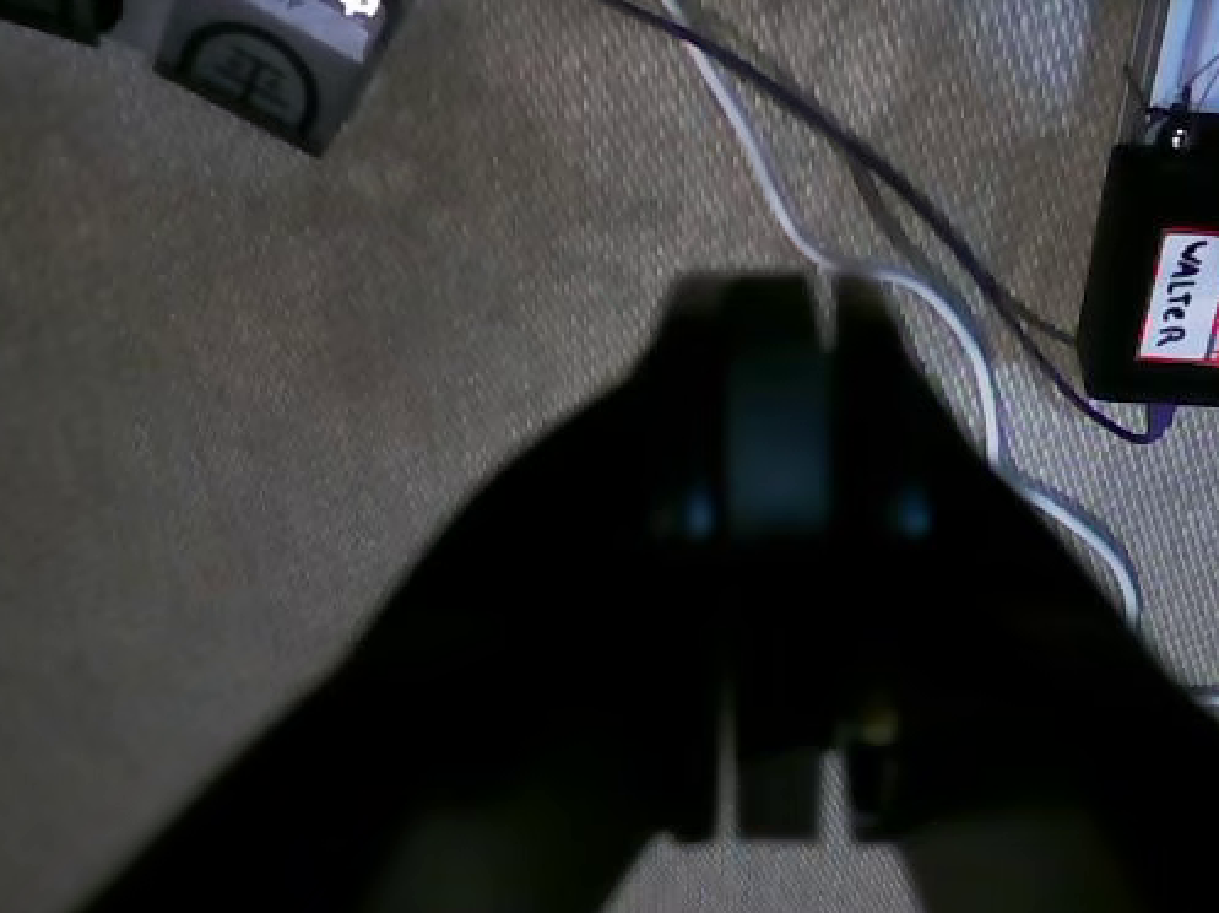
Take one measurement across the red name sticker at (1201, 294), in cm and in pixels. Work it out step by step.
Actual span ≈ 7.2 cm
Endpoints: (1187, 362), (1214, 235)
Span in the image = sqrt((1214 - 1187)^2 + (362 - 235)^2) = 130 px
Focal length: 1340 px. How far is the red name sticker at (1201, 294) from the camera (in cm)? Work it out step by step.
Distance = focal length * actual span / span in the image = 1340 * 7.2 / 130 = 74.2 cm
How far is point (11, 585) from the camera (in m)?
0.96
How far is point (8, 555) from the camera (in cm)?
94.3
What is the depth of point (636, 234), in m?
0.77
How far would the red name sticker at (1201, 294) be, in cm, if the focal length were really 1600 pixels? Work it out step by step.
Distance = focal length * actual span / span in the image = 1600 * 7.2 / 130 = 88.6 cm
